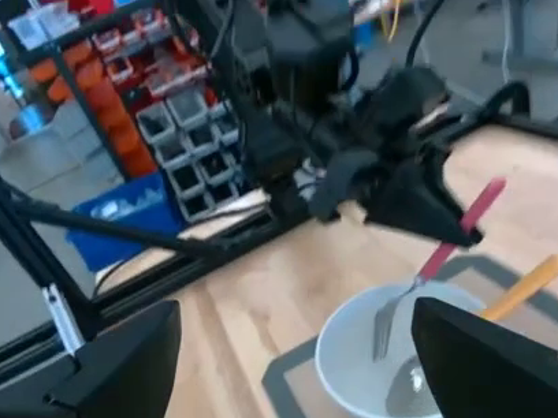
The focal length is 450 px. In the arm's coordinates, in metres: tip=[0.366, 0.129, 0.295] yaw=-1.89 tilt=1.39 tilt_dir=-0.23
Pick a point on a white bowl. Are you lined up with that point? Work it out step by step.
White bowl: pixel (354, 379)
Where the gripper would land, going straight down: below the picture
Offset right in the picture: about -0.028 m
Offset up in the picture: about 0.194 m
Picture right, in the arm's axes = (cos(yaw), sin(yaw)) = (cos(-1.89), sin(-1.89)) = (-0.314, -0.949)
Picture up, in the arm's axes = (-sin(yaw), cos(yaw)) = (0.949, -0.314)
Move = offset right * picture right + offset up * picture up = -0.028 * (-0.314, -0.949) + 0.194 * (0.949, -0.314) = (0.193, -0.034) m
Target = tip + move = (0.366, 0.129) + (0.193, -0.034) = (0.559, 0.095) m
Distance to move = sqrt(0.193^2 + (-0.034)^2) = 0.196 m
Lined up (within 0.02 m)? 0.196 >= 0.02, so no
